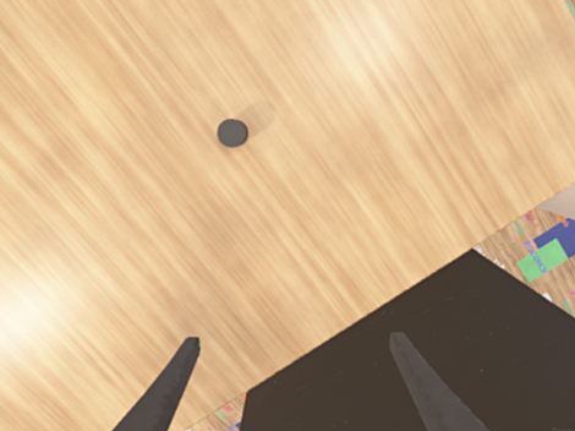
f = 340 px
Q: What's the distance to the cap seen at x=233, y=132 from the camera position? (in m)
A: 0.205m
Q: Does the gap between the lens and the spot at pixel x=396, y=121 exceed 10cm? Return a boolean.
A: True
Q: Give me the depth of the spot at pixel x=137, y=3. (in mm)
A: 204mm
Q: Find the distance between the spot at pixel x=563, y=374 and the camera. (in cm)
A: 47.7cm
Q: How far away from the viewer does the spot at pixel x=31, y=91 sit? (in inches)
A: 8.6in
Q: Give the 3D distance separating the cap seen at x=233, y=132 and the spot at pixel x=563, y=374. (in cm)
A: 56.7cm
